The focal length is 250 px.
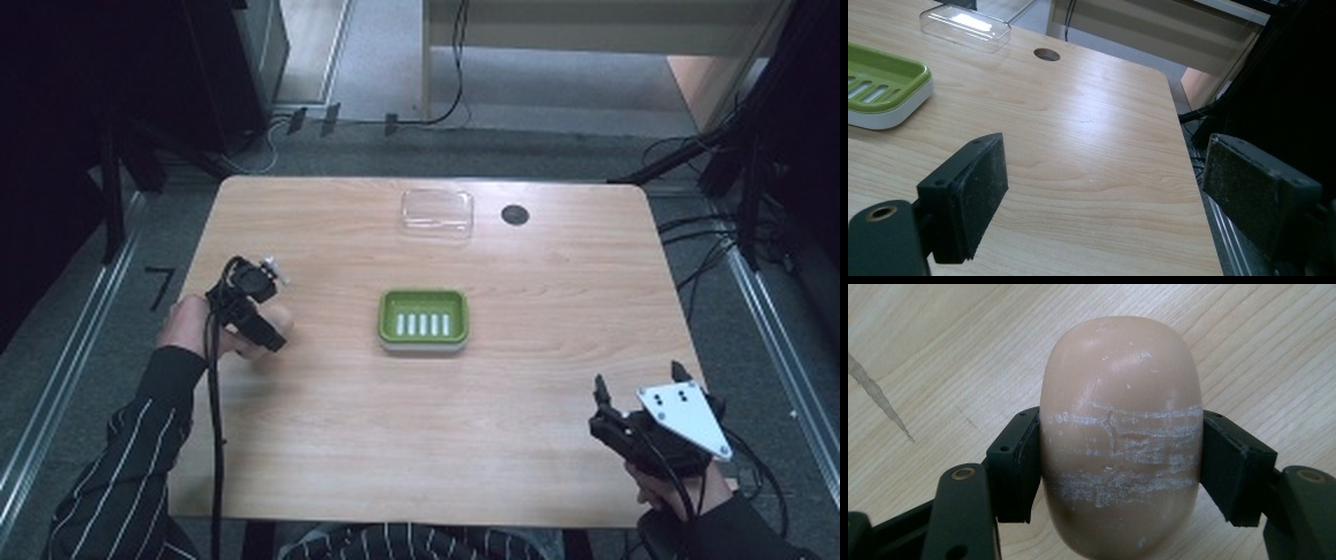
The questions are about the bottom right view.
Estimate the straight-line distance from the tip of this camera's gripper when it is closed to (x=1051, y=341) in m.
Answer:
0.064

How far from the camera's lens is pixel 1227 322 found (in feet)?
0.419

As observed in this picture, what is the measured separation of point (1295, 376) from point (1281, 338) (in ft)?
0.070

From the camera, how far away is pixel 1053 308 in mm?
132

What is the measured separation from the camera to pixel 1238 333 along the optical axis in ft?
0.420

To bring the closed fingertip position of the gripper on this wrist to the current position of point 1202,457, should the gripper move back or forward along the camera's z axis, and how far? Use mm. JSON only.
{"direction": "back", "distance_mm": 31}

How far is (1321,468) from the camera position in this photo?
134 mm

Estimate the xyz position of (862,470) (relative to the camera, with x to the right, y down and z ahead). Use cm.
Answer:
(-14.0, 3.0, 15.1)

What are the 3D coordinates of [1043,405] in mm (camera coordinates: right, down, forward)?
(-16, -5, 79)

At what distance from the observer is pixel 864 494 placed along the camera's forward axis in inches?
6.02

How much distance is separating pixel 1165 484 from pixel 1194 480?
0.038 ft

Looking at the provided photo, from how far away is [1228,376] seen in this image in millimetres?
131

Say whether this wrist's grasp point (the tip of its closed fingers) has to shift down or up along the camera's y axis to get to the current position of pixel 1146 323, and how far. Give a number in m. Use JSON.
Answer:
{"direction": "up", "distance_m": 0.038}

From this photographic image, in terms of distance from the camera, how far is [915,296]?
0.448 feet

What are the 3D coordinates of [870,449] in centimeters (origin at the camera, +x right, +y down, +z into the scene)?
(-13.3, 1.6, 14.9)

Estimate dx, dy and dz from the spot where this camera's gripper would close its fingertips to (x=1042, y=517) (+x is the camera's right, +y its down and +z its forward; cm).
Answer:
(-3.9, 4.9, 3.3)

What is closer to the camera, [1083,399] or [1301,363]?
[1083,399]

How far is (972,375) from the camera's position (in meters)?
0.139

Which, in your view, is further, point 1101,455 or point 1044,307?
point 1044,307

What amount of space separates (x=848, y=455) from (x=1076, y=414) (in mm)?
165

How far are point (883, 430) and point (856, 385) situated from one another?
0.097 ft

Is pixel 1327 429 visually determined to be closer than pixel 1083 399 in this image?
No

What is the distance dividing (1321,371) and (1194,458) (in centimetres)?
10.8

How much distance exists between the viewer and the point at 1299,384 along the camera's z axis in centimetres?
12.9
